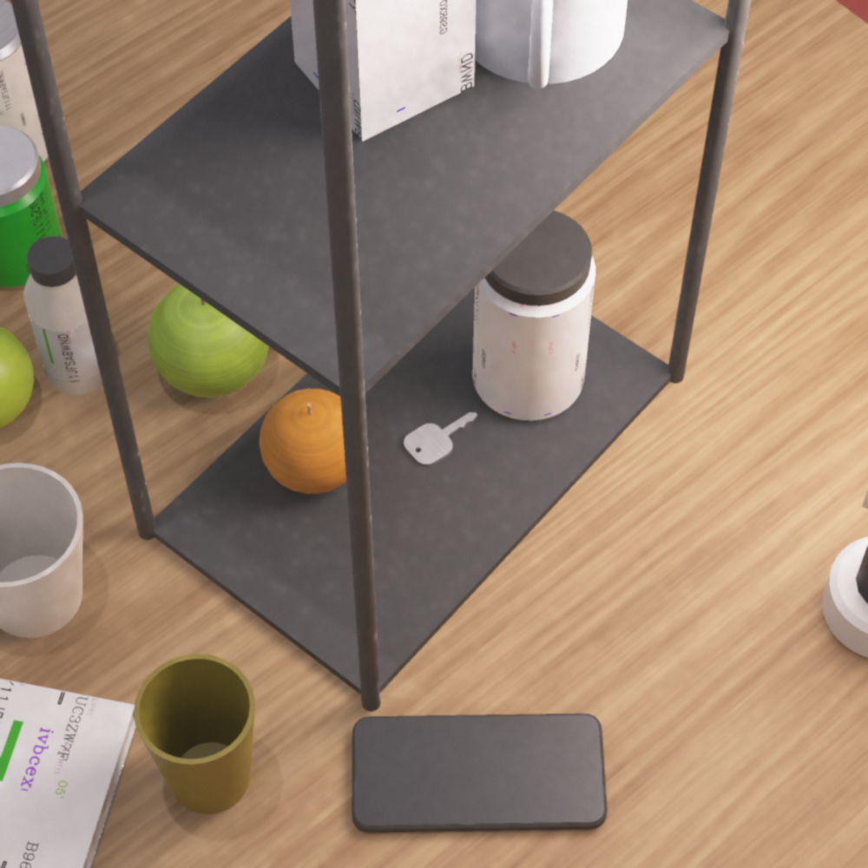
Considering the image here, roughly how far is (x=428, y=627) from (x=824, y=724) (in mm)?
243

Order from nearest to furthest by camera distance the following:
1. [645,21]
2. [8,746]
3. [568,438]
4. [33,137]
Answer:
[645,21], [8,746], [568,438], [33,137]

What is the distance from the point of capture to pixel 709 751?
1204 mm

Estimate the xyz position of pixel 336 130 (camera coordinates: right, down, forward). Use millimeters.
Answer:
(-38, -117, 788)

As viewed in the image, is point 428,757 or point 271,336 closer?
point 271,336

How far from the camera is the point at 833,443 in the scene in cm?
132.3

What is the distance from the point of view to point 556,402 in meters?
1.31

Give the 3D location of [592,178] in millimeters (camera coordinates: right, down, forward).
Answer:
(112, -181, 1447)

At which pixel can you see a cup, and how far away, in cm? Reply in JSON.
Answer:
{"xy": [198, 726], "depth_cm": 118.8}

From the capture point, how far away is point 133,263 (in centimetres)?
140.5

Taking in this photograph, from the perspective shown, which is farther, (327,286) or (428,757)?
(428,757)

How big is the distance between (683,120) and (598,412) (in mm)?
271

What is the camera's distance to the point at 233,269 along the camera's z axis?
3.250 ft

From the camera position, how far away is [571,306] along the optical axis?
4.025 feet

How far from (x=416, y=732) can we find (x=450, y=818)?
0.191ft

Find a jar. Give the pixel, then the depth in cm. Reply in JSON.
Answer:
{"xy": [535, 322], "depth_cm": 122.8}

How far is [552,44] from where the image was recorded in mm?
1033

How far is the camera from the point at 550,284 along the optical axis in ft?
3.98

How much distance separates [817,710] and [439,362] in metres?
0.34
